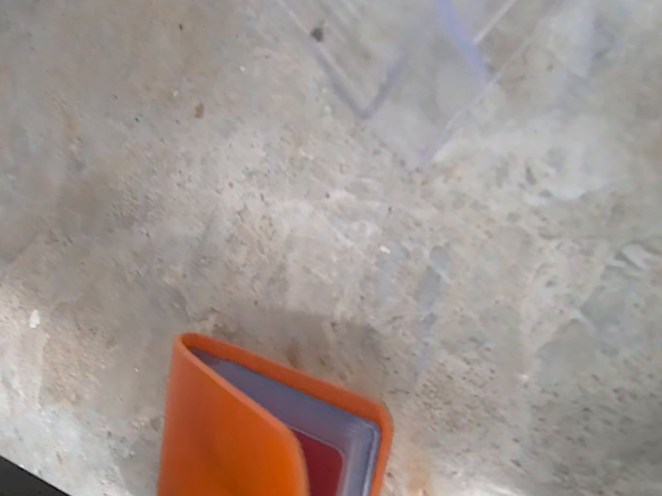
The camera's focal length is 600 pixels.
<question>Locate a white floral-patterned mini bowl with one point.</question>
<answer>White floral-patterned mini bowl not visible.</answer>
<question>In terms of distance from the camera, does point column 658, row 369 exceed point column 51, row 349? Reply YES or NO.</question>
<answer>NO.</answer>
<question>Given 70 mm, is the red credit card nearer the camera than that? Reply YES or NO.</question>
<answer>NO.</answer>
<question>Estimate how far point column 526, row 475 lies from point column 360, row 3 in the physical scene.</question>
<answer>Roughly 111 mm.</answer>
